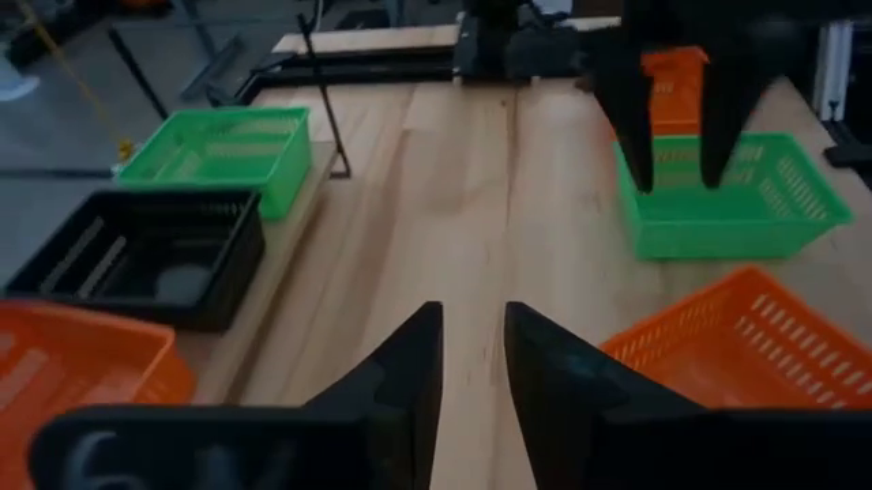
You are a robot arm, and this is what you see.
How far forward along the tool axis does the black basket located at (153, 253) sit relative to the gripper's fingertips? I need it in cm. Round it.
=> 27 cm
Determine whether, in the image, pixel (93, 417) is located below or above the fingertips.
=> below
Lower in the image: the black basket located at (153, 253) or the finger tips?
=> the finger tips
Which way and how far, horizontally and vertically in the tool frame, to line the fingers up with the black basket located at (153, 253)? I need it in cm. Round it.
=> 27 cm to the left, 8 cm down
